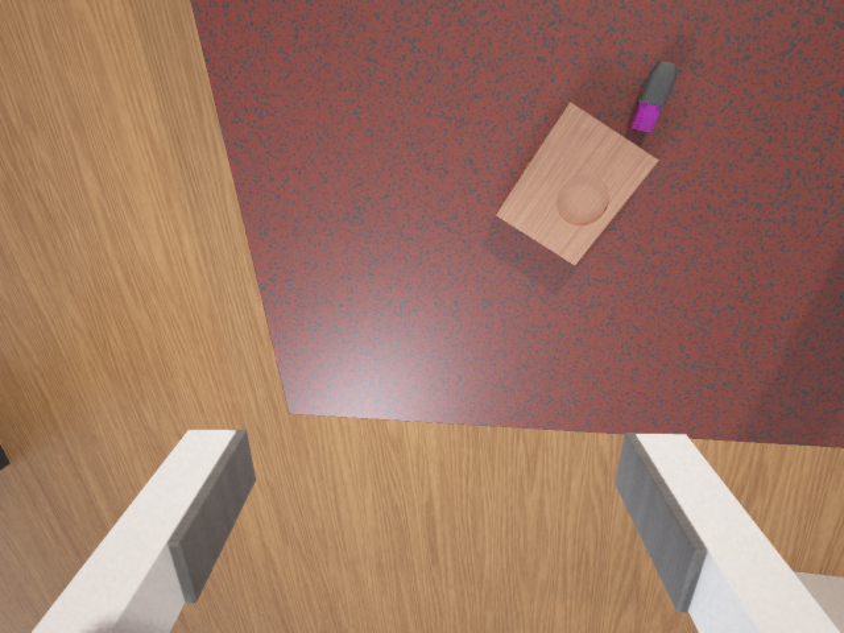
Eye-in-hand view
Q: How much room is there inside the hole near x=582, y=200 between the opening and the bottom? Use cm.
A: ~0.5 cm
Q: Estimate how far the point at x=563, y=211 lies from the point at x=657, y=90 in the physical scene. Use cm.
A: ~8.4 cm
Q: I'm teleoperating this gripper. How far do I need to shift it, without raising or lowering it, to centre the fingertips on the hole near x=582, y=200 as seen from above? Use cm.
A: ~5.2 cm
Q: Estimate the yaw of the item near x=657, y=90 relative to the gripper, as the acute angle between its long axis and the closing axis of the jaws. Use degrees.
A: ~77 degrees
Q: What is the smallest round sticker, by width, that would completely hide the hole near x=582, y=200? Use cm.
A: ~3.2 cm
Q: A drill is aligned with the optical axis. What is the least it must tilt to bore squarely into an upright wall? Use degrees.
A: ~63 degrees
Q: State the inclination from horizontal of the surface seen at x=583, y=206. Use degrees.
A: ~0 degrees
